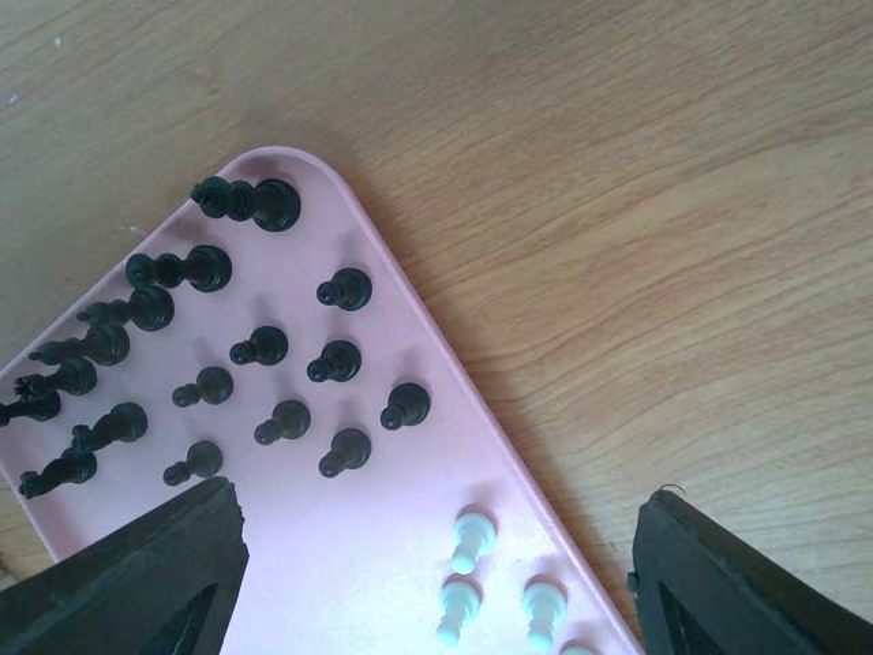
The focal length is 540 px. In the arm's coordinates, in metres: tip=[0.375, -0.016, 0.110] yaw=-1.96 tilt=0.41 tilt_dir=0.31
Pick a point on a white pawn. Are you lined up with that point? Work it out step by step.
White pawn: pixel (474, 528)
Where the gripper would land: (521, 385)
Error right in the image ≈ -0.014 m
Error up in the image ≈ -0.052 m
Image right, in the arm's axes = (cos(yaw), sin(yaw)) = (cos(-1.96), sin(-1.96)) = (-0.379, -0.925)
Image up, in the arm's axes = (-sin(yaw), cos(yaw)) = (0.925, -0.379)
Move = error right · image right + error up · image up = -0.014 · (-0.379, -0.925) + (-0.052) · (0.925, -0.379) = (-0.043, 0.033) m
Target = tip + move = (0.375, -0.016) + (-0.043, 0.033) = (0.332, 0.017) m
Distance to move = √((-0.043)² + 0.033²) = 0.054 m
Lined up (within 0.02 m)? 0.054 ≥ 0.02, so no
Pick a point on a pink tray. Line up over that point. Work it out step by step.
Pink tray: pixel (347, 572)
Where the gripper would land: (521, 385)
Error right in the image ≈ -0.069 m
Error up in the image ≈ -0.083 m
Image right, in the arm's axes = (cos(yaw), sin(yaw)) = (cos(-1.96), sin(-1.96)) = (-0.379, -0.925)
Image up, in the arm's axes = (-sin(yaw), cos(yaw)) = (0.925, -0.379)
Move = error right · image right + error up · image up = -0.069 · (-0.379, -0.925) + (-0.083) · (0.925, -0.379) = (-0.051, 0.095) m
Target = tip + move = (0.375, -0.016) + (-0.051, 0.095) = (0.324, 0.079) m
Distance to move = √((-0.051)² + 0.095²) = 0.108 m
Lined up before the move (within 0.02 m)? 0.108 ≥ 0.02, so no
